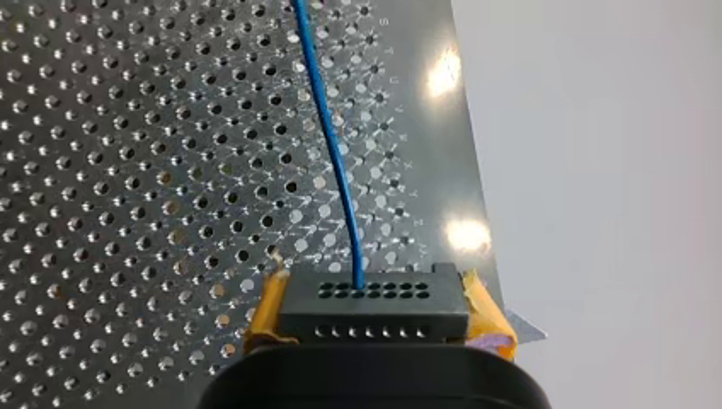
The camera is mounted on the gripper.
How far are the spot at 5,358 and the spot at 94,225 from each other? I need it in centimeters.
approx 10.1cm
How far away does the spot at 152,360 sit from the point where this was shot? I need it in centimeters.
Roughly 33.7cm.
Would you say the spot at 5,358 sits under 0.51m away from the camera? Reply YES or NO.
YES
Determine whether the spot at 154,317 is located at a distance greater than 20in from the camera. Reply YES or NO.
NO
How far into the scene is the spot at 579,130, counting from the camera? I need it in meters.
About 0.397m.
